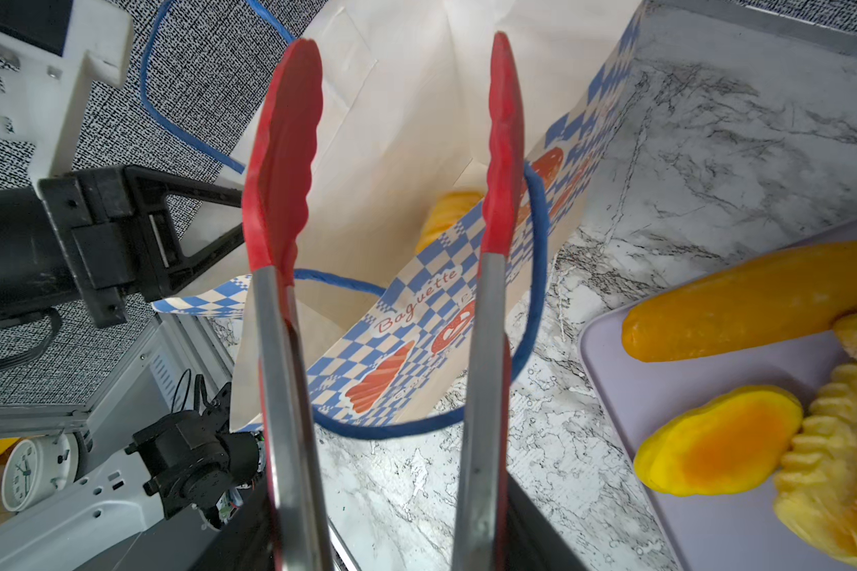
### If the image were cropped to keep only x >= width / 2, would the part of the tray at (x=747, y=564) be cut out?
No

### To reach the tray at (x=747, y=564) from the image centre, should the gripper move towards or away from the image's left edge?
Away from

